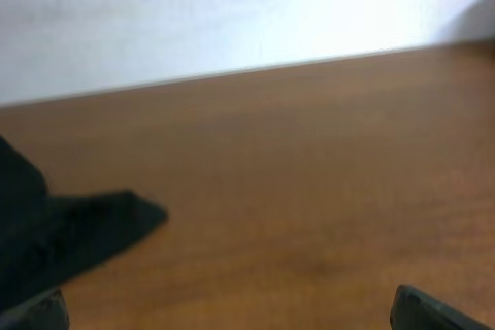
If the gripper moves 40 cm in the direction it points, is it still short of the cloth @ (0, 240), or not? Answer yes or no. Answer: no
Can you see if the cloth @ (0, 240) is left of the fingertips? Answer yes or no. Answer: yes
